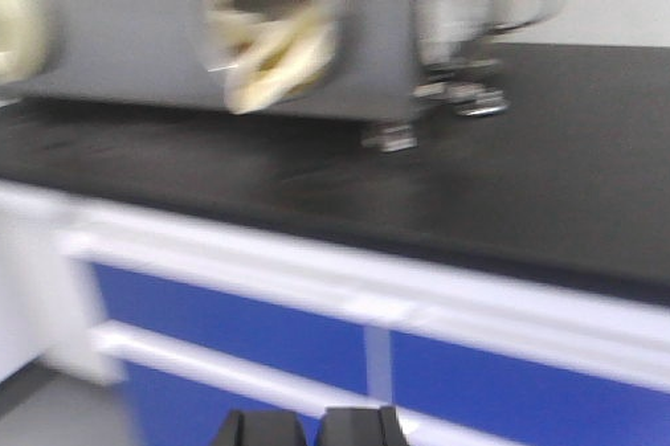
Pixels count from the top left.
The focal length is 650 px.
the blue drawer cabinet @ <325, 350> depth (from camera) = 65.0 cm
